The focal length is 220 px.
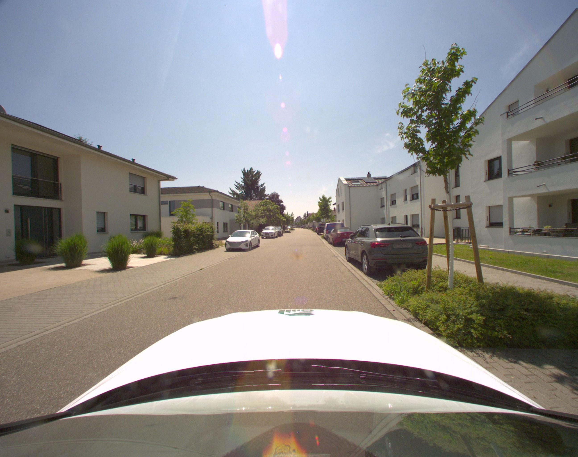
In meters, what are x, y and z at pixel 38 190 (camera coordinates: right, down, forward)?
(-12.76, -1.80, 10.84)

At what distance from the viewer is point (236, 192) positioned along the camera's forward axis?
69914mm

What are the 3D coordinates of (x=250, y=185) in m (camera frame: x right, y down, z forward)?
(-13.62, -13.12, 68.40)

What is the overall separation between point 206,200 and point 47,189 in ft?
56.8

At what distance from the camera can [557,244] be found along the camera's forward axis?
8.91m

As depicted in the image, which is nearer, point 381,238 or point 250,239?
point 381,238

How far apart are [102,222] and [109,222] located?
14.1 inches

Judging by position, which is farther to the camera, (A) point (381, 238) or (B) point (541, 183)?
(B) point (541, 183)

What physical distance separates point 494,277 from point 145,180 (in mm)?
20477

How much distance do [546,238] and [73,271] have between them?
19.4 metres

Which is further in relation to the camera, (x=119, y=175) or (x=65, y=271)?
(x=119, y=175)

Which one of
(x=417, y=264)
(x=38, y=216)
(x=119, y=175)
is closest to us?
(x=417, y=264)

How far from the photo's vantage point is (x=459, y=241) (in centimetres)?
1511

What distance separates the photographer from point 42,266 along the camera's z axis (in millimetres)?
8847

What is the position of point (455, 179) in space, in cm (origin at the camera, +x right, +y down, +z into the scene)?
(1496, -430, 1986)

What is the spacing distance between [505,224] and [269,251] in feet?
42.5

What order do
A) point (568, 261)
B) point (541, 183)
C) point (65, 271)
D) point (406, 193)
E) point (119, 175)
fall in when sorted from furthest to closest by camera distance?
point (406, 193), point (119, 175), point (541, 183), point (65, 271), point (568, 261)

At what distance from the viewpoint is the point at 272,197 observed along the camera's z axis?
68435 mm

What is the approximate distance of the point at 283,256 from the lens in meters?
11.7

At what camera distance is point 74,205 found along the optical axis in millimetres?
11786

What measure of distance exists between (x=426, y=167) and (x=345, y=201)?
29632 millimetres

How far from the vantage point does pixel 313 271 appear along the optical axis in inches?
298

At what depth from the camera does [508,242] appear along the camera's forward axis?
428 inches
